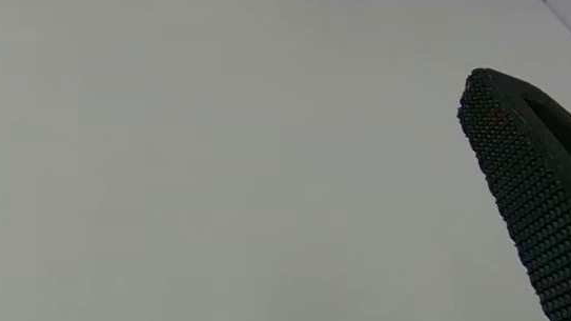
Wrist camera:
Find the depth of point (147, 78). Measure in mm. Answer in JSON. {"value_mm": 361}
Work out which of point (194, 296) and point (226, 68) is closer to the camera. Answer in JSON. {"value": "point (194, 296)"}
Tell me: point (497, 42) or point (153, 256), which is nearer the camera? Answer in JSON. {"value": "point (153, 256)"}
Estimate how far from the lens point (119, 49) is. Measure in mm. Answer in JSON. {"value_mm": 379}
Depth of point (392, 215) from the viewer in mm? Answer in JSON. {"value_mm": 309}
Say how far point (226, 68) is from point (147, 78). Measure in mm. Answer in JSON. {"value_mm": 45}
